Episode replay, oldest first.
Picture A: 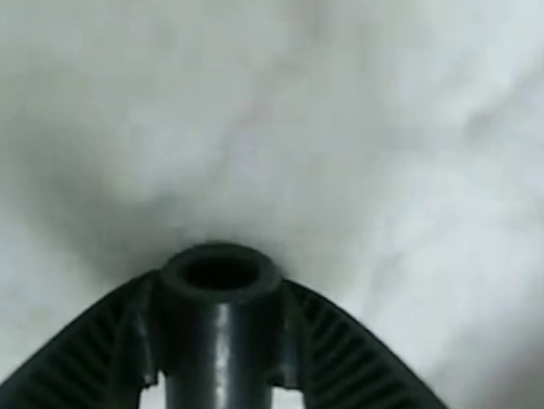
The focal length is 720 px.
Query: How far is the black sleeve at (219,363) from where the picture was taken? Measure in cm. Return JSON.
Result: {"result_cm": 11.4}
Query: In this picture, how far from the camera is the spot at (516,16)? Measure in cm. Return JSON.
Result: {"result_cm": 10.6}
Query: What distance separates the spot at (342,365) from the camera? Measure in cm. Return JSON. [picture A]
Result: {"result_cm": 10.5}
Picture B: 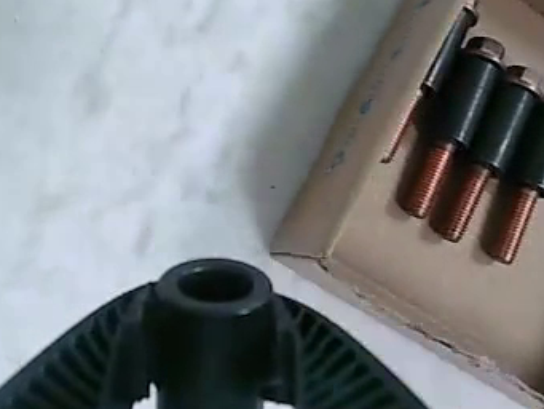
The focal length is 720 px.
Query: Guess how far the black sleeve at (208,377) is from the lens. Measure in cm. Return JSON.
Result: {"result_cm": 12.0}
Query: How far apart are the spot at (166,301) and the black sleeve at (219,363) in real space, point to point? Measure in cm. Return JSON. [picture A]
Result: {"result_cm": 1.3}
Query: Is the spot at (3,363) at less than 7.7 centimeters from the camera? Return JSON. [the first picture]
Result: {"result": false}
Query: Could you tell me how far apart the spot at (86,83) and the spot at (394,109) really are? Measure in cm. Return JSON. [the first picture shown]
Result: {"result_cm": 4.7}
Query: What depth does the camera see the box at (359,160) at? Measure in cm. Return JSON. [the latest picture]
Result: {"result_cm": 23.8}
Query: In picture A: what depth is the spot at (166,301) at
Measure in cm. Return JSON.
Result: {"result_cm": 11.4}
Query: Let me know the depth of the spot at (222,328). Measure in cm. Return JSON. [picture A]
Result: {"result_cm": 11.1}
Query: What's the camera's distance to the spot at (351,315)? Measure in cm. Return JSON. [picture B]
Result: {"result_cm": 27.9}
